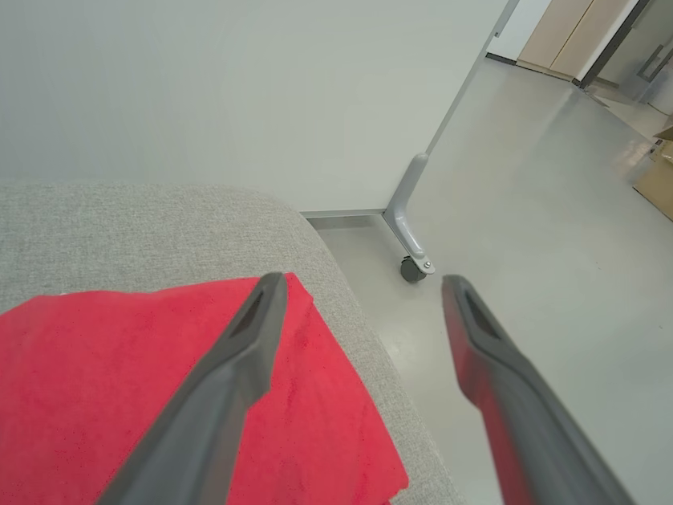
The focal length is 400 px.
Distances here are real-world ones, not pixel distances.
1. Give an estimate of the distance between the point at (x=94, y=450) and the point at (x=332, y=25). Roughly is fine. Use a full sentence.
In the real scene, the point at (x=94, y=450) and the point at (x=332, y=25) are separated by 23 inches, point to point.
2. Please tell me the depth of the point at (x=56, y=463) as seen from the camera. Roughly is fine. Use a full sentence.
The point at (x=56, y=463) lies at roughly 6 inches from the camera.
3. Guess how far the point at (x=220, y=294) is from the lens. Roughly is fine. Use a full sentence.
The distance between the lens and the point at (x=220, y=294) is 9 inches.
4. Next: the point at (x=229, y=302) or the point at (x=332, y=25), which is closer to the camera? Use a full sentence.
Measured from the camera, the closer of the point at (x=229, y=302) and the point at (x=332, y=25) is the point at (x=229, y=302).
